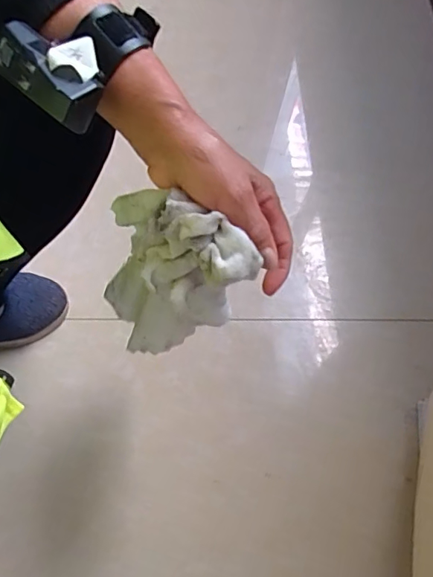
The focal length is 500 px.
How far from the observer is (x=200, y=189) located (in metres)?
0.323

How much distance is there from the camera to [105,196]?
0.753m

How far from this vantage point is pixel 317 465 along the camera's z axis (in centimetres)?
60.7

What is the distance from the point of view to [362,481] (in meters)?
0.604

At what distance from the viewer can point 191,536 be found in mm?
560

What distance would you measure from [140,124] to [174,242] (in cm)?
8.0

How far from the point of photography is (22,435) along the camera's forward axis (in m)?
0.576

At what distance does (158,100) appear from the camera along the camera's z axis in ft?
1.053

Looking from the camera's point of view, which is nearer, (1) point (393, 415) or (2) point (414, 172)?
(1) point (393, 415)

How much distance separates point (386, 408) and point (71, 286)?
0.450 metres

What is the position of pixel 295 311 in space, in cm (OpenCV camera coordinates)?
(10.9, 3.2, 70.3)

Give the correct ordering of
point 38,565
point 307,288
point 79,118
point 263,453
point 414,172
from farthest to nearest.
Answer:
point 414,172 → point 307,288 → point 263,453 → point 38,565 → point 79,118

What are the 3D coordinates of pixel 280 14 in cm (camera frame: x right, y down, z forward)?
(14.2, -61.2, 115.6)

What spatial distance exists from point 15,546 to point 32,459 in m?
0.091

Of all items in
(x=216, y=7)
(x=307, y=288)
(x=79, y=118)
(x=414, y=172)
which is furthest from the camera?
(x=216, y=7)

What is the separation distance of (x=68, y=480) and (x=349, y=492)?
328mm

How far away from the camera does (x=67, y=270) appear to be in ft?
2.295

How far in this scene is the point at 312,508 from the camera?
0.583 m

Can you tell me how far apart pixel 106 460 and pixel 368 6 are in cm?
115.9

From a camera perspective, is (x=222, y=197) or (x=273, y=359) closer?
(x=222, y=197)

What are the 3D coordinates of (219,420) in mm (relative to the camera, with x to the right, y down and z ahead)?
(4, 165, 625)

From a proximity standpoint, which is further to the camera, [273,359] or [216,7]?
[216,7]

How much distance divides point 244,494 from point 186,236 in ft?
1.269
